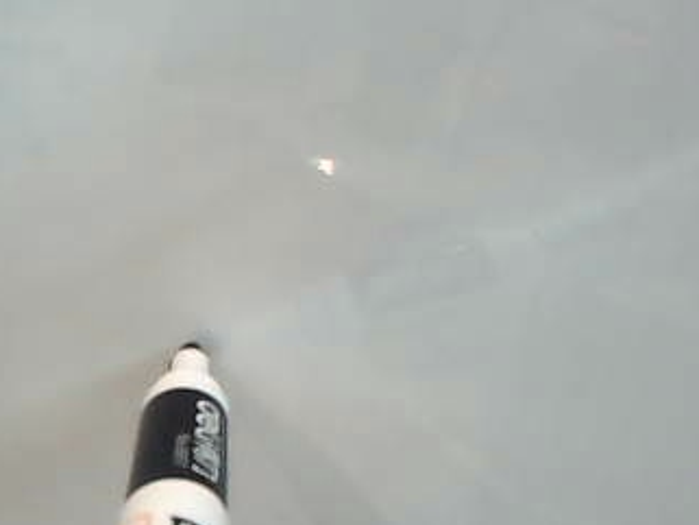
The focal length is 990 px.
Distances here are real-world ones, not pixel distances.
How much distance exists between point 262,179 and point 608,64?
5.9cm

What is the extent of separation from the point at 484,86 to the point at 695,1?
0.028m

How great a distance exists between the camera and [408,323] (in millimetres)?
157

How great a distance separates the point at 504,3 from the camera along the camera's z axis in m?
0.131

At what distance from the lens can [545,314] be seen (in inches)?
5.66

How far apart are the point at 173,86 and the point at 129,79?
0.011 meters

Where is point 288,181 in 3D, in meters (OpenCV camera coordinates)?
(-0.010, -0.013, 0.161)

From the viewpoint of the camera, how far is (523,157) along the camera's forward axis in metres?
0.138

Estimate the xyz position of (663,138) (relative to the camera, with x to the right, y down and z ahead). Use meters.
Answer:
(0.038, -0.015, 0.127)

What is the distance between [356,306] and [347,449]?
28 millimetres

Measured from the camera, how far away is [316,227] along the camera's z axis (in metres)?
0.161

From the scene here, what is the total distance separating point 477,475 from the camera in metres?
0.159

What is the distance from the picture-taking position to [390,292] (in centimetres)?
15.7

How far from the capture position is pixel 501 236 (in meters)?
0.144

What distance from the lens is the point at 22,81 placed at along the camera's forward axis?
189 millimetres

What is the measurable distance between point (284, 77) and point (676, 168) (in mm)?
59

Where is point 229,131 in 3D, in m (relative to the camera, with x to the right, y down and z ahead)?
(-0.020, -0.022, 0.164)
